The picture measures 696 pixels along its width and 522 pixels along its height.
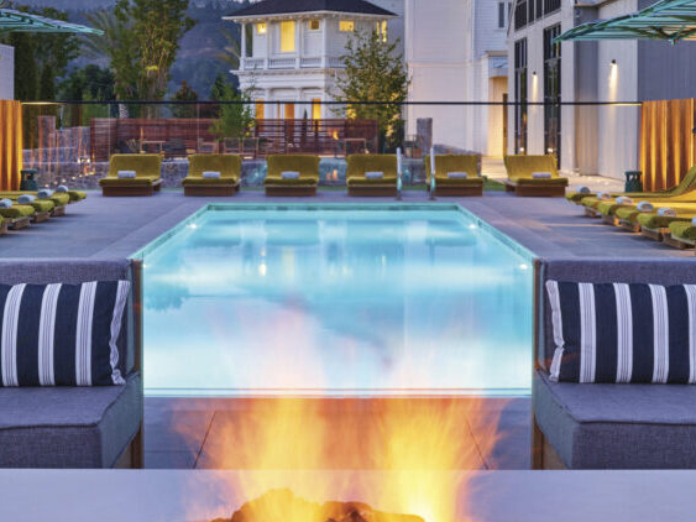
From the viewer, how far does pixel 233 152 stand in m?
22.7

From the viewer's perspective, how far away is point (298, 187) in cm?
2087

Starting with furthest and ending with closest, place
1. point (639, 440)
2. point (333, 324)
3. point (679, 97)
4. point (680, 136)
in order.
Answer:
point (679, 97), point (680, 136), point (333, 324), point (639, 440)

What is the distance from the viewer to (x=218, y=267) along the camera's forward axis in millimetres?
12425

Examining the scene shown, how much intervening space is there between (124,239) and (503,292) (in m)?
4.75

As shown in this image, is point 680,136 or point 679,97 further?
point 679,97

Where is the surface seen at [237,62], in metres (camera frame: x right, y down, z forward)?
(-4.50, -8.11, 53.26)

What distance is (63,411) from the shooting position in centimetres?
423

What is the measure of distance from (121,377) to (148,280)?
22.1ft

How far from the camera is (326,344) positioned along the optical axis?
8.19 m

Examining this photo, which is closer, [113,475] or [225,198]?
[113,475]

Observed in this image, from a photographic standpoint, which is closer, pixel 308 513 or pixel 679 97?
pixel 308 513

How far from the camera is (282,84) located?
43.7 meters

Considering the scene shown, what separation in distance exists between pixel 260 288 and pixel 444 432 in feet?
17.8

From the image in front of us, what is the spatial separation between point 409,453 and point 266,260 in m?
7.77

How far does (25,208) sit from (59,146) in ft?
21.8

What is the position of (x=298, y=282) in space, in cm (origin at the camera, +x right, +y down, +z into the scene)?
(-43, 19, 1132)

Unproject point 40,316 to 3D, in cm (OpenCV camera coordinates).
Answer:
(-109, 19, 462)

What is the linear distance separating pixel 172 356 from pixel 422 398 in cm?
198

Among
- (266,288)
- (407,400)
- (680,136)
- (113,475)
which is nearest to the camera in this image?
(113,475)

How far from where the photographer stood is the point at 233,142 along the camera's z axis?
74.1 feet

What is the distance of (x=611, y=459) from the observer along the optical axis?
13.6 feet

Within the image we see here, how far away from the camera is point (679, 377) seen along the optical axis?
15.3 ft
